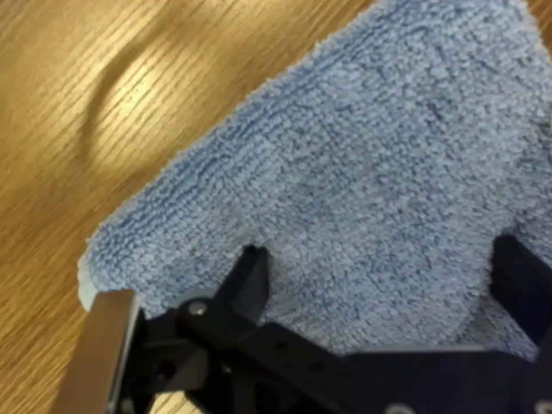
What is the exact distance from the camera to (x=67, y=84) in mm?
154

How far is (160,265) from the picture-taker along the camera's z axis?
15.5 centimetres

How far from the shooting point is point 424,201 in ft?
0.480

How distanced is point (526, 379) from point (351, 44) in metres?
0.110

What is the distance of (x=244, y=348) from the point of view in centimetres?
9.3

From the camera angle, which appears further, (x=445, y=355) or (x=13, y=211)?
(x=13, y=211)

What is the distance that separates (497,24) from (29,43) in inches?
6.16

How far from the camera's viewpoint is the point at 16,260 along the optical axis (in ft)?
0.550

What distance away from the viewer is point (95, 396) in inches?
3.25

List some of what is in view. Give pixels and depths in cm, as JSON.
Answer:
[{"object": "folded blue towel", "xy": [364, 143], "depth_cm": 14.3}]

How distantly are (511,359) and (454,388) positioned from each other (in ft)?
0.061

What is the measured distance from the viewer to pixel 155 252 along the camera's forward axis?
155 millimetres

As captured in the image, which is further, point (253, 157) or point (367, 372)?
point (253, 157)

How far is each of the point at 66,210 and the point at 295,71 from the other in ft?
0.324

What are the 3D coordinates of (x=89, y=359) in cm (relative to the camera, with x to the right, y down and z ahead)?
(-4.0, 3.3, 9.3)

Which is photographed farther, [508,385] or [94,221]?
[94,221]

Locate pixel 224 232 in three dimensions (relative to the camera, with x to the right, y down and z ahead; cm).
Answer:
(-1.8, 0.9, 15.3)

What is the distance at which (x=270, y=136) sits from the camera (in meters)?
0.146
